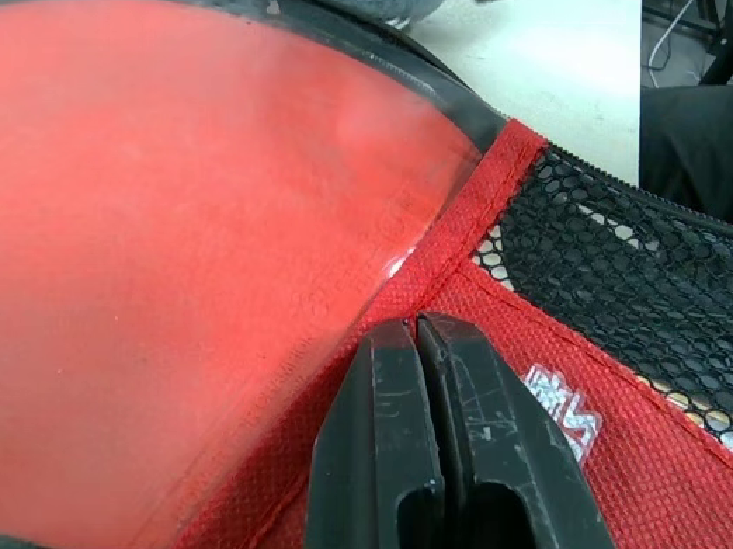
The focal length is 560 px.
(1) depth of the spot at (x=273, y=23)
Give it in cm.
Solution: 16.0 centimetres
(2) depth of the spot at (x=183, y=232)
Give it in cm.
Solution: 11.3 centimetres
(3) depth of the spot at (x=504, y=289)
Give it in cm.
Solution: 11.8 centimetres
